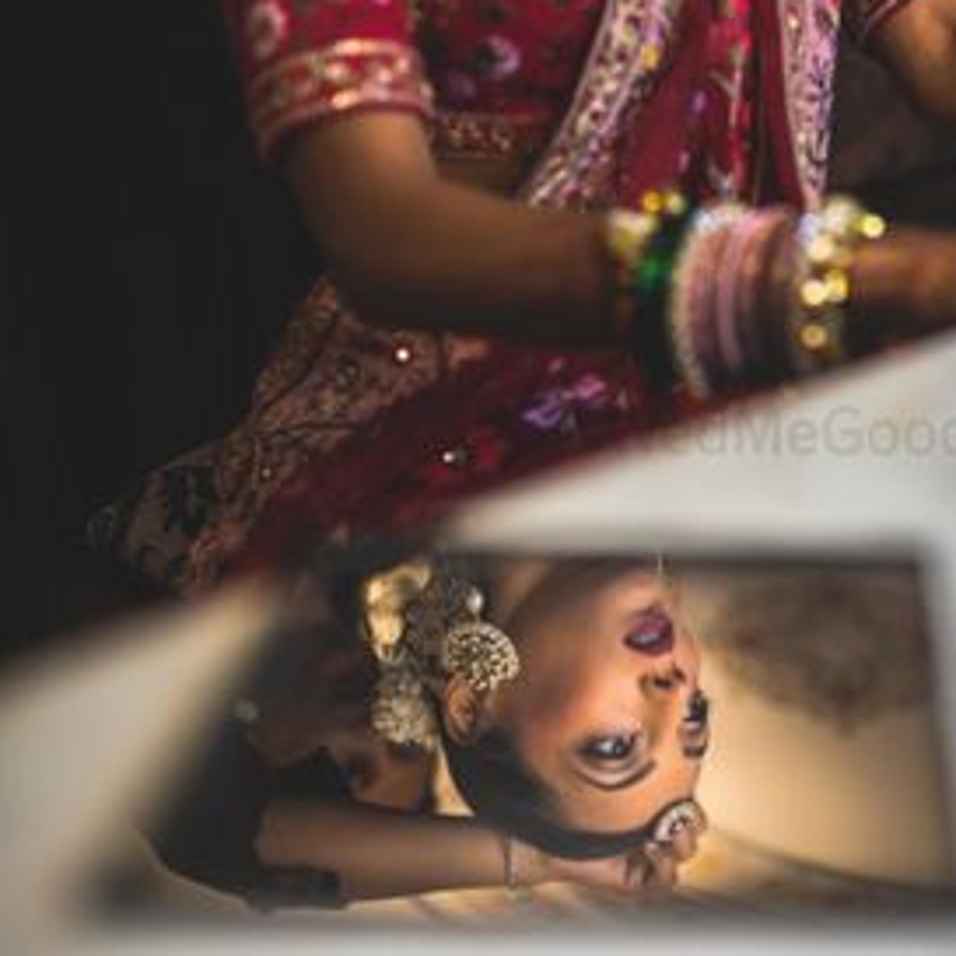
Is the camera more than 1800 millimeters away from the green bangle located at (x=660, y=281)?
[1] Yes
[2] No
2
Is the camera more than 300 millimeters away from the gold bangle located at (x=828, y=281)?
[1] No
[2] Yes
2
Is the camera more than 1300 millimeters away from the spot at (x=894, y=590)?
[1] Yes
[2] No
2
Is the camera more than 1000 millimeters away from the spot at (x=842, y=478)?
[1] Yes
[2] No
2
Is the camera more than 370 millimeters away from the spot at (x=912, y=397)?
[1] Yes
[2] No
1
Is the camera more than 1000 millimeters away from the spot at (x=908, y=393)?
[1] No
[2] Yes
1
